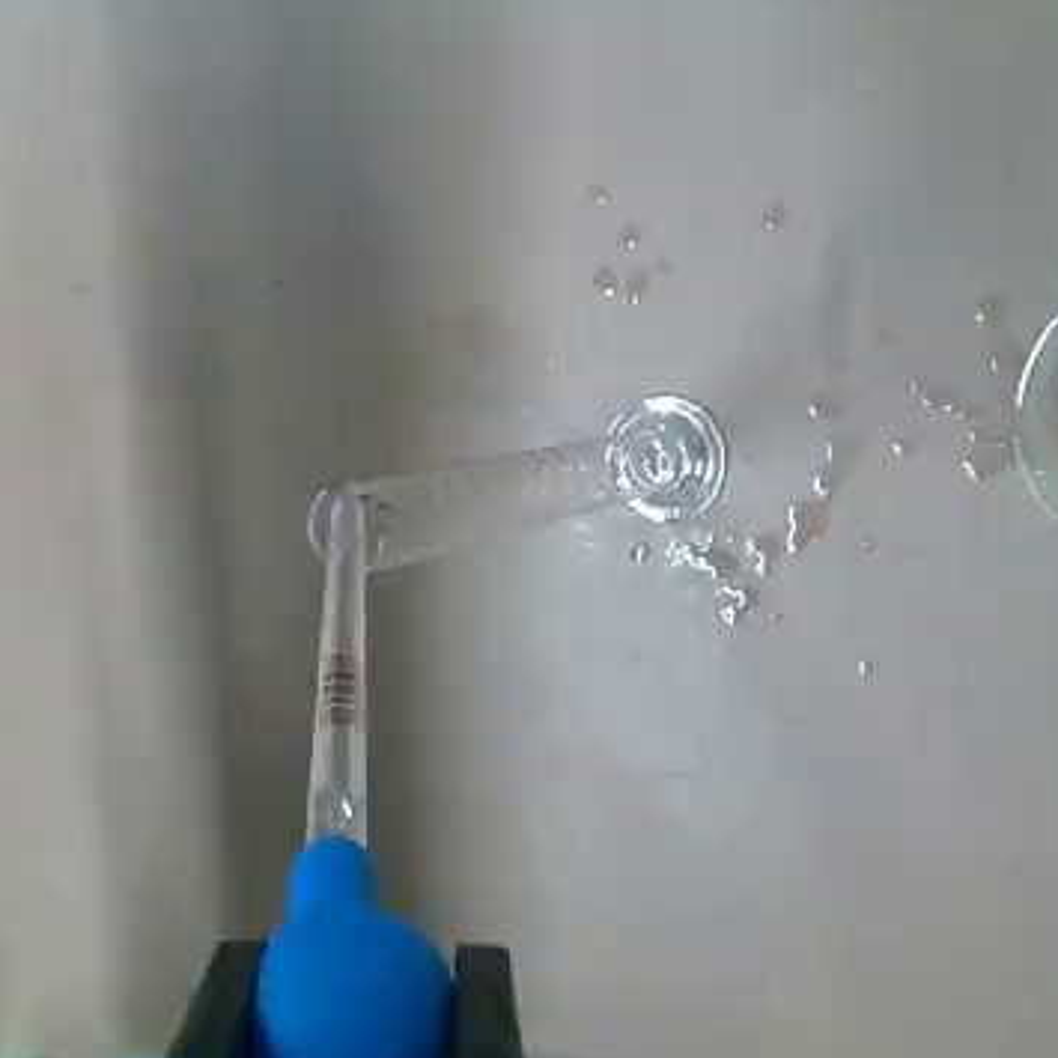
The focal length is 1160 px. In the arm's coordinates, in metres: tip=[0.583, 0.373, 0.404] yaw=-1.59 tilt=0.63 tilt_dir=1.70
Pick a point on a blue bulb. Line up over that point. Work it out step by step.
Blue bulb: at (350, 1017)
Going straight down, the gripper lands at: (987, 561)
Gap right in the picture ≈ 0.015 m (measured in the arm's xy plane; from this camera angle, the point appears left of the landing spot)
Gap up in the picture ≈ 0.012 m (measured in the arm's xy plane; from this camera angle, the point appears below the landing spot)
Picture right, in the arm's axes = (cos(yaw), sin(yaw)) = (cos(-1.59), sin(-1.59)) = (-0.019, -1.000)
Picture up, in the arm's axes = (-sin(yaw), cos(yaw)) = (1.000, -0.019)
Move = gap right × picture right + gap up × picture up = 0.015 × (-0.019, -1.000) + 0.012 × (1.000, -0.019) = (0.012, -0.015) m
Target = tip + move = (0.583, 0.373) + (0.012, -0.015) = (0.595, 0.358) m
Length of the move = √(0.012² + (-0.015)²) = 0.019 m
Lined up already (within 0.02 m)? 0.019 < 0.02, so yes
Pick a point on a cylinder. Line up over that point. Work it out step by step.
Cylinder: at (490, 487)
Going straight down, the gripper lands at: (987, 561)
Gap right in the picture ≈ -0.134 m
Gap up in the picture ≈ 0.039 m
Picture right, in the arm's axes = (cos(yaw), sin(yaw)) = (cos(-1.59), sin(-1.59)) = (-0.019, -1.000)
Picture up, in the arm's axes = (-sin(yaw), cos(yaw)) = (1.000, -0.019)
Move = gap right × picture right + gap up × picture up = -0.134 × (-0.019, -1.000) + 0.039 × (1.000, -0.019) = (0.042, 0.133) m
Target = tip + move = (0.583, 0.373) + (0.042, 0.133) = (0.625, 0.506) m
Length of the move = √(0.042² + 0.133²) = 0.139 m
Lined up already (within 0.02 m)? 0.139 ≥ 0.02, so no
